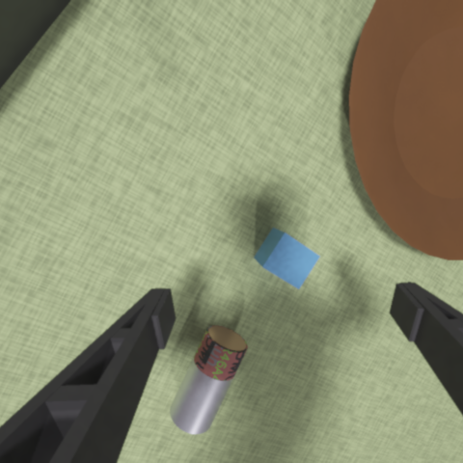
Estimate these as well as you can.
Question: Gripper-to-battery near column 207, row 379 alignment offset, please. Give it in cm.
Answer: 3.6cm to the left, 6.7cm down.

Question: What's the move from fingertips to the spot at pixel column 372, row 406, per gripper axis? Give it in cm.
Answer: 8.0cm to the right, 14.7cm down, 5.4cm forward.

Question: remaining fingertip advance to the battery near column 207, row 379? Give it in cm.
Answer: 2.1cm.

